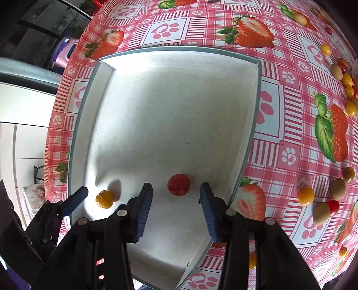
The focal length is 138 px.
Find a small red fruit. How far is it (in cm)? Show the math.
Position in the image: (178, 185)
Endpoints: (167, 185), (190, 185)
Span in pixels = 190 - 167 = 23 px
Actual span ≈ 2.2 cm
Distance from the camera = focal length × actual span / span in pixels = 138 × 2.2 / 23 = 13.2 cm
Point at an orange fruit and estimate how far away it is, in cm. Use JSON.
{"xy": [104, 199], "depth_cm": 14.8}
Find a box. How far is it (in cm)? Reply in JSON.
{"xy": [170, 111], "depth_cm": 14.3}
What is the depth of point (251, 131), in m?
0.092
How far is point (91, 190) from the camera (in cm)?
18.4
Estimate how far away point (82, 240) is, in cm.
5.2
